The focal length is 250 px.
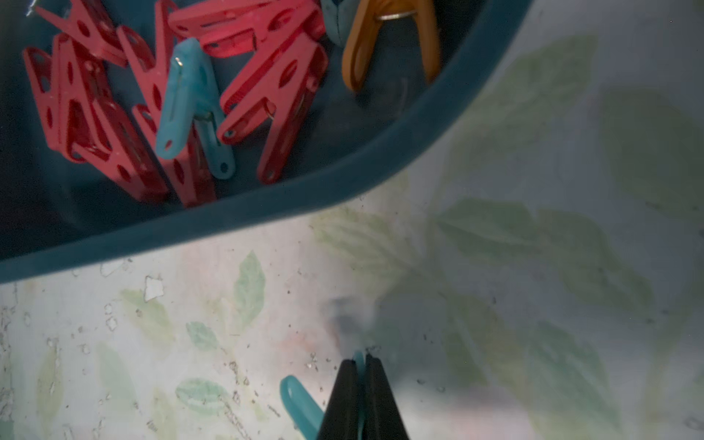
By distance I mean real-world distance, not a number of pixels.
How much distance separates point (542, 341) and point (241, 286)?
0.14m

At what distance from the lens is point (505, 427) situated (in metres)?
0.10

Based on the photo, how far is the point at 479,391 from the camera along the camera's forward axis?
101 mm

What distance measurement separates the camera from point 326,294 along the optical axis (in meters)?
0.12

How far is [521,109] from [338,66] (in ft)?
0.24

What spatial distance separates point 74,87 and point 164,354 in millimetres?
139

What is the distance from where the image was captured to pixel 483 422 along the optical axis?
0.10 metres

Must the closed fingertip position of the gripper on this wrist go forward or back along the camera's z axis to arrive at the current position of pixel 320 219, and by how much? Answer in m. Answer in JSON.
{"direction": "forward", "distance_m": 0.019}

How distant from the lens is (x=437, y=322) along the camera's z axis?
0.10 meters

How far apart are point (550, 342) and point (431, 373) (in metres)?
0.05

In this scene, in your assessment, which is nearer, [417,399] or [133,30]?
[417,399]

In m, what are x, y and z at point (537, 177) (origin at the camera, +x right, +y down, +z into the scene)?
(0.068, -0.018, 0.092)

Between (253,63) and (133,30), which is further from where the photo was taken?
(133,30)

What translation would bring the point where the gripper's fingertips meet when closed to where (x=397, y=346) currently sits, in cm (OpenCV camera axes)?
(1.8, -0.2, 1.3)

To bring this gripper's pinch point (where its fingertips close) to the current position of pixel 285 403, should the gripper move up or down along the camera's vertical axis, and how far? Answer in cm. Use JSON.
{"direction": "down", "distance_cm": 3.1}

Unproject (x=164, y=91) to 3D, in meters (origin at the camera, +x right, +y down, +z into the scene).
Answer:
(-0.087, -0.058, 0.113)

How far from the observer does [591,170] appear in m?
0.09

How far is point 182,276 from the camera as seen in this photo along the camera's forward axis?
0.446 ft

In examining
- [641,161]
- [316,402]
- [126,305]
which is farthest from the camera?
[126,305]

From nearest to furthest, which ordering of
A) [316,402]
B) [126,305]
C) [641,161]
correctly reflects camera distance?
[641,161], [316,402], [126,305]

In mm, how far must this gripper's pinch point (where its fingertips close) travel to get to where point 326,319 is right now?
27

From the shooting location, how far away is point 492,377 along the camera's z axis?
0.327 feet

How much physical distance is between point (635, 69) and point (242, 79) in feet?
0.47

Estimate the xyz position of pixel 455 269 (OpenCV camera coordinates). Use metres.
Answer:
(0.041, 0.016, 0.101)

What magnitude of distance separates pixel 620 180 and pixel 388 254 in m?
0.09

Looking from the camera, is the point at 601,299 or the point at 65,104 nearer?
the point at 601,299

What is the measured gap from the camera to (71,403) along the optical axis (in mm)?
165
